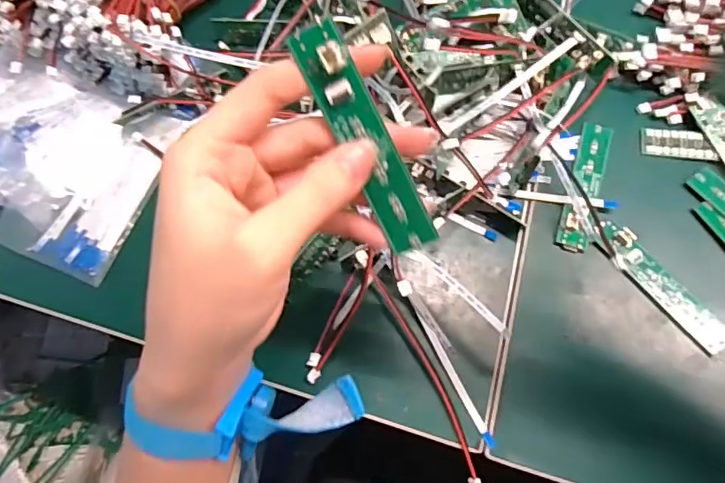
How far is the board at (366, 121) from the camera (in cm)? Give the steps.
Endpoints: (307, 26), (417, 249)
Actual size ≈ 8.4 cm
Apparent size = √((417 − 307)² + (249 − 26)²) = 249 px
Focal length ≈ 510 px
Distance = focal length × actual size / apparent size = 510 × 8.4 / 249 = 17.2 cm
